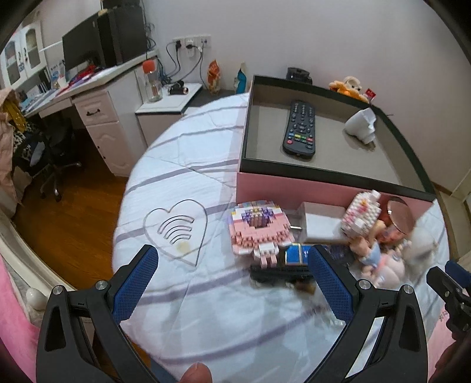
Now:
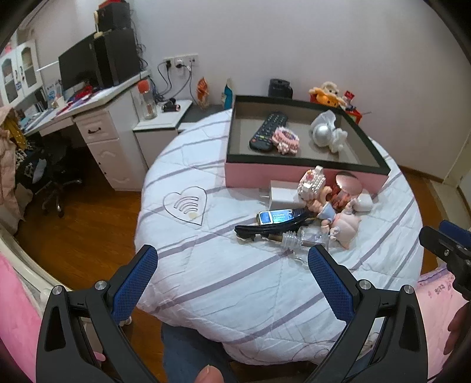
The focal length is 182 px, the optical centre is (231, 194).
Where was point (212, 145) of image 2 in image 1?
[220, 137]
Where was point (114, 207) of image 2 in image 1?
[112, 193]
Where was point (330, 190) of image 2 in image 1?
[383, 226]
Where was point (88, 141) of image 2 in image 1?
[87, 124]
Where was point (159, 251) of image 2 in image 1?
hidden
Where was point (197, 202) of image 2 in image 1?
[191, 226]
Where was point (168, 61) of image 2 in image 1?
[178, 41]
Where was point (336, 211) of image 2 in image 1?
[381, 251]
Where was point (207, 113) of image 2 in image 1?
[217, 97]
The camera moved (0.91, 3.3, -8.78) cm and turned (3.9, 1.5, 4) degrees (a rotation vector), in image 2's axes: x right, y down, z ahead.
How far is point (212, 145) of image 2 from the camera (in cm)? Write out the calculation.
Match in image 1: (220, 137)
Lens distortion: small
With the camera's turn undone = (220, 137) rotated by (-3.9, -1.5, -4) degrees = (212, 151)
Shift in y = 151 - 145 = 6 px, too small to triangulate
Depth by eye: about 33.7 cm
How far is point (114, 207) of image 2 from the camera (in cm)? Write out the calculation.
Match in image 1: (112, 193)
Lens distortion: too large to triangulate
Depth by eye: about 112.2 cm
